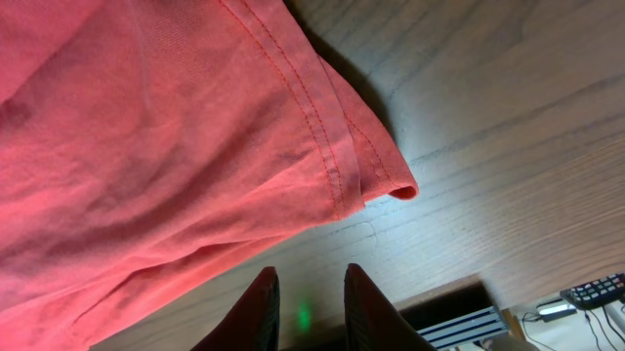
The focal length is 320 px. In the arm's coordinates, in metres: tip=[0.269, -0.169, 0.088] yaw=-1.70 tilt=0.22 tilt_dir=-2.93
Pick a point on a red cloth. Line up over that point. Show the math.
Red cloth: pixel (193, 142)
Spot straight below the gripper: (298, 142)
Error right in the picture ≈ -0.054 m
Error up in the picture ≈ -0.001 m
Picture right, in the arm's axes = (cos(yaw), sin(yaw)) = (cos(-1.70), sin(-1.70)) = (-0.129, -0.992)
Picture up, in the arm's axes = (-sin(yaw), cos(yaw)) = (0.992, -0.129)
Move = error right * picture right + error up * picture up = -0.054 * (-0.129, -0.992) + (-0.001) * (0.992, -0.129) = (0.006, 0.054) m
New position = tip + move = (0.269, -0.169) + (0.006, 0.054) = (0.275, -0.115) m
Length of the move = sqrt(0.006^2 + 0.054^2) = 0.054 m
Lined up to begin with (within 0.02 m)? 0.054 >= 0.02, so no
